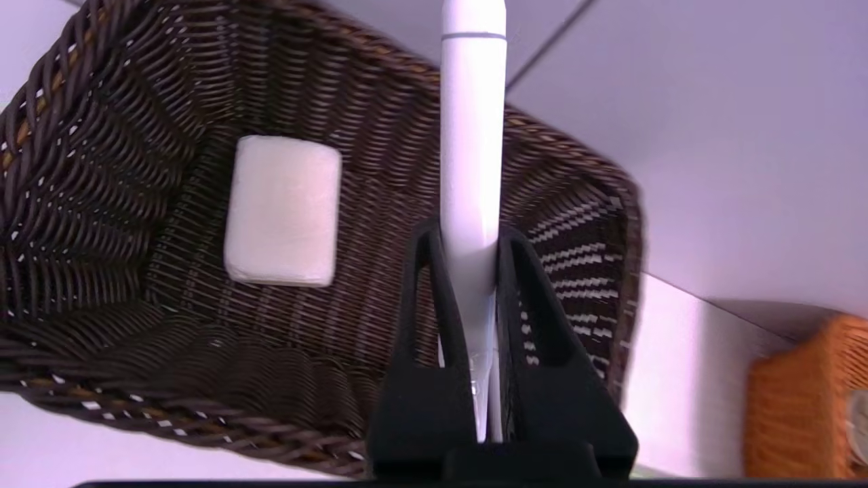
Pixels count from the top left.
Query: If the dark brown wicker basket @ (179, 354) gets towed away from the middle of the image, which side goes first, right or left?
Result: Left.
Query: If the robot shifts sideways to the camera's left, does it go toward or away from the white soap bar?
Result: Toward.
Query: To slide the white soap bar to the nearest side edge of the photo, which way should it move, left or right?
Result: Left.
